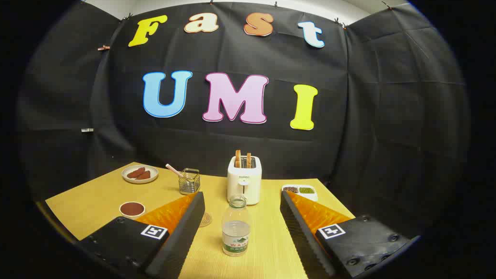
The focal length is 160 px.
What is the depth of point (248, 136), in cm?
86.1
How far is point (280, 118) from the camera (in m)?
0.866
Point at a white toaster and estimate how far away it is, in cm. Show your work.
Position in the image: (243, 178)
Edge pixels: (227, 179), (260, 180)
Size in the image = √((260 − 227)² + (180 − 179)²) = 33 px
Real size ≈ 11.5 cm
Depth = focal length × real size ÷ size in the image = 160 × 11.5 ÷ 33 = 55.8 cm
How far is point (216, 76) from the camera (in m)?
0.833
